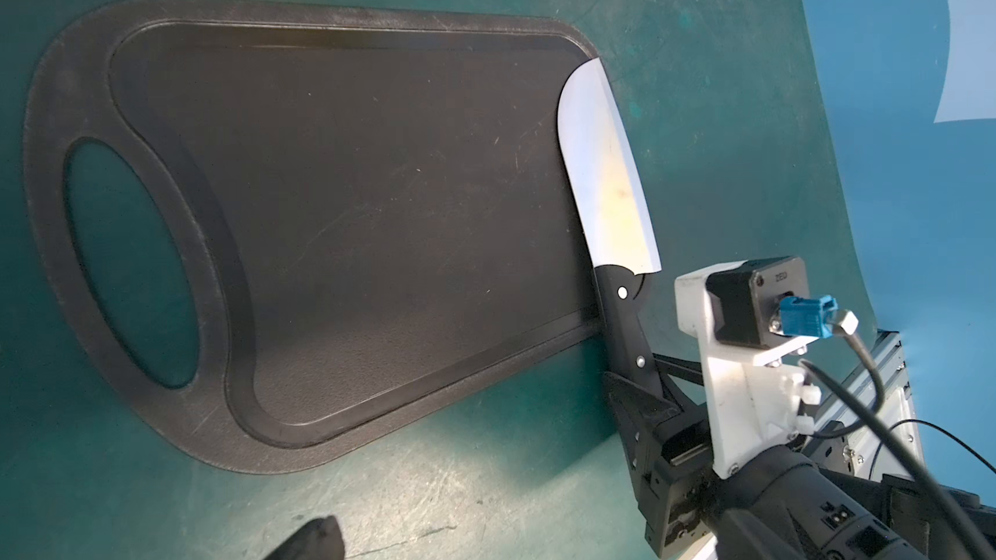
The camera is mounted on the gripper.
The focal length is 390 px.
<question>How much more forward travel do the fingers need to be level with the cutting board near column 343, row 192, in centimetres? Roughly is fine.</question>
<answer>It's 14 centimetres.</answer>
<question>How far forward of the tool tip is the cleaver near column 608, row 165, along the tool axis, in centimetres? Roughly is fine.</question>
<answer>Roughly 23 centimetres.</answer>
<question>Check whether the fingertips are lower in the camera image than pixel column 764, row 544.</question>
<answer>No.</answer>
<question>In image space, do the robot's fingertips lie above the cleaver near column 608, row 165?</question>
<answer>No.</answer>
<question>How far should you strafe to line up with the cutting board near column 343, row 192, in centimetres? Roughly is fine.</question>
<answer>Roughly 10 centimetres to the left.</answer>
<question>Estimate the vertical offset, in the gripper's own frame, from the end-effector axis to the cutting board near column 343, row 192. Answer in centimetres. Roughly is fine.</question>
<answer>Move the gripper 4 centimetres up.</answer>
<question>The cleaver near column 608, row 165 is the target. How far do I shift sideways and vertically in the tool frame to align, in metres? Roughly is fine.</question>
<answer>The gripper should go 0.05 metres to the right and 0.04 metres up.</answer>
